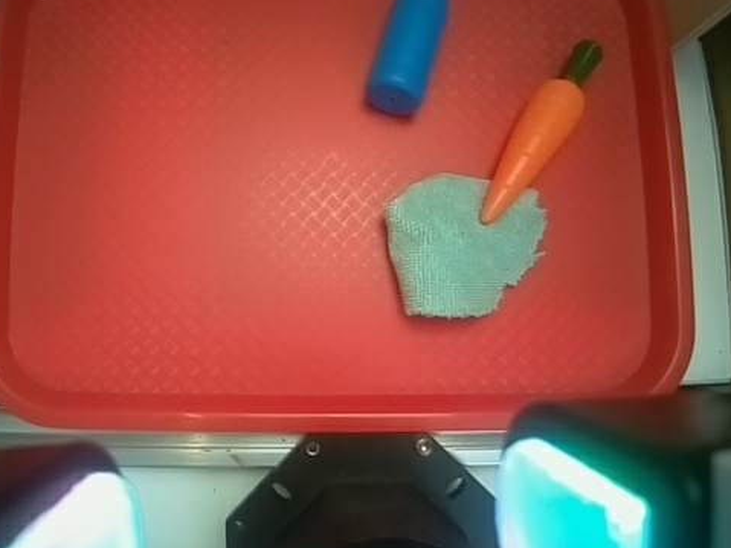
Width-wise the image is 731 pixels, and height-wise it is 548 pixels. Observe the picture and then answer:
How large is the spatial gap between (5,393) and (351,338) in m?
0.202

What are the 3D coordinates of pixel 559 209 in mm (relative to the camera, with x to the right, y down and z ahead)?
(117, -39, 311)

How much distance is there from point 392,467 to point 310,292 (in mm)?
108

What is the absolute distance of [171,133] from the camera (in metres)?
0.298

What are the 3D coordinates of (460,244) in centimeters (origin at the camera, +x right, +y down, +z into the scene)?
(5.3, -1.6, 29.0)

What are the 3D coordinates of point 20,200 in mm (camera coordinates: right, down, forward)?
(-210, -46, 287)

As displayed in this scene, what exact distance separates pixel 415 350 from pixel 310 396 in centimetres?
6.6

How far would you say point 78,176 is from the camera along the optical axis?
29.1 cm

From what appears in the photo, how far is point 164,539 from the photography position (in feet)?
0.915

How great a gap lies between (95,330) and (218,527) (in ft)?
0.452

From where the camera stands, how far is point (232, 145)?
30.0 centimetres

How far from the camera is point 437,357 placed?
0.967 ft

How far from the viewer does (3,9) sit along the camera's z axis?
0.289 metres

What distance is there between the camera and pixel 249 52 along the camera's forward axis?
30.8 cm

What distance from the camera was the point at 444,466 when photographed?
26.7 cm

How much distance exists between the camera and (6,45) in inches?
11.48

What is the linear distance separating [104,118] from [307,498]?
9.98 inches

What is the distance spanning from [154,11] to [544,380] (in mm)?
329
